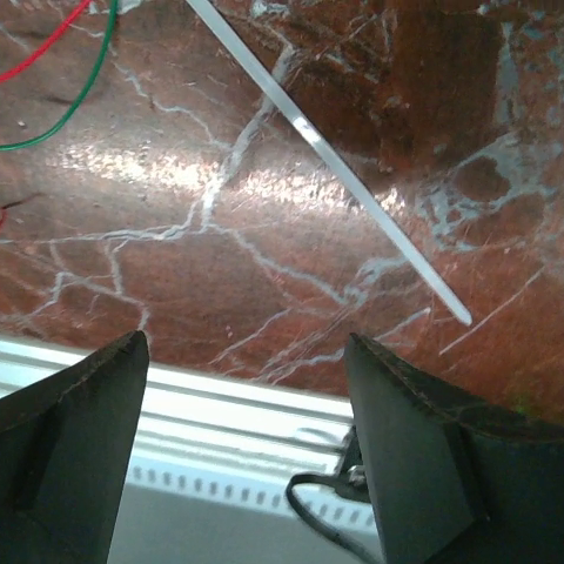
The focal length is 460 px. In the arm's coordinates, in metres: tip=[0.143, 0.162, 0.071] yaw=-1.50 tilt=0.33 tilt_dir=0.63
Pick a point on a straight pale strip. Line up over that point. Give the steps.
Straight pale strip: at (220, 29)
Going straight down, the gripper lands at: (262, 247)
Offset right in the image: about -0.015 m
Offset up in the image: about 0.083 m
Image right, in the arm's axes = (cos(yaw), sin(yaw)) = (cos(-1.50), sin(-1.50)) = (0.071, -0.997)
Image up, in the arm's axes = (-sin(yaw), cos(yaw)) = (0.997, 0.071)
Move = offset right * image right + offset up * image up = -0.015 * (0.071, -0.997) + 0.083 * (0.997, 0.071) = (0.082, 0.021) m
Goal = tip + move = (0.143, 0.162) + (0.082, 0.021) = (0.225, 0.183) m
Length of the move = sqrt(0.082^2 + 0.021^2) = 0.085 m
Already lined up (within 0.02 m)? 0.085 >= 0.02, so no
